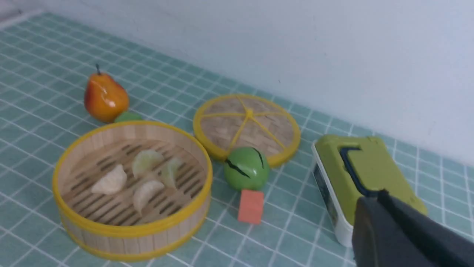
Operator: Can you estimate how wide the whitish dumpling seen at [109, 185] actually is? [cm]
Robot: Probably around 3.4 cm.
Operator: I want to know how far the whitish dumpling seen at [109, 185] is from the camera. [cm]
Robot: The camera is 50.1 cm from the whitish dumpling seen at [109, 185].
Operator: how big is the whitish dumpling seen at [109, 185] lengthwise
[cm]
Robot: Around 4.8 cm, longest side.
